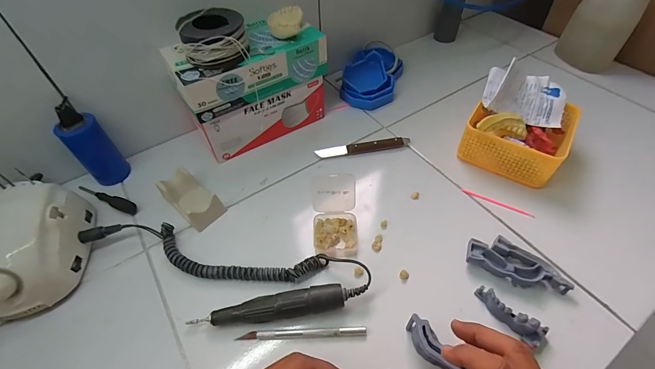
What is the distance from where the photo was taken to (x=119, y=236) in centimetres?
40.9

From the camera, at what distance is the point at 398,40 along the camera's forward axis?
68.4 centimetres

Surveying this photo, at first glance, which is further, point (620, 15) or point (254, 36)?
point (620, 15)

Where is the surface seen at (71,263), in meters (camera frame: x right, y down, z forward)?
(-0.291, 0.090, 0.367)

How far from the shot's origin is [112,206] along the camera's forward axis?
44.6cm

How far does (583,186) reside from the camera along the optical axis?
46.7 centimetres

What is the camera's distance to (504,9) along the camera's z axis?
740 millimetres

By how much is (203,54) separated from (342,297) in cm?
32.9

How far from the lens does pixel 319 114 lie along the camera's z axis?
0.552 meters

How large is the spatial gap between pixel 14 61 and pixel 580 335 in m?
0.829

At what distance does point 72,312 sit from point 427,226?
0.451 metres

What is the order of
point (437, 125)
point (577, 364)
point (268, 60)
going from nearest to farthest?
point (577, 364), point (268, 60), point (437, 125)

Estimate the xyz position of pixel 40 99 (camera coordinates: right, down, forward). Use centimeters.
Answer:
(-55.6, -16.4, 62.6)

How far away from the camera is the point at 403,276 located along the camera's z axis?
380mm

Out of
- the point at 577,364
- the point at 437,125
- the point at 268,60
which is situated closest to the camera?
the point at 577,364

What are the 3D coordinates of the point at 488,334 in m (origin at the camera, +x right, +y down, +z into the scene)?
(0.142, 0.133, 0.286)

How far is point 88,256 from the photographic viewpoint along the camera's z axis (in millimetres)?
395

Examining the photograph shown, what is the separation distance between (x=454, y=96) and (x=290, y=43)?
0.311 meters

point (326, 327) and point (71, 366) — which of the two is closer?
point (326, 327)

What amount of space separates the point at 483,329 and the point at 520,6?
0.741 metres

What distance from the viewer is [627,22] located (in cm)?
54.7

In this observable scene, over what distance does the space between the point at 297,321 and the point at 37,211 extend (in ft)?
1.035

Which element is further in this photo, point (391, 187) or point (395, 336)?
point (391, 187)
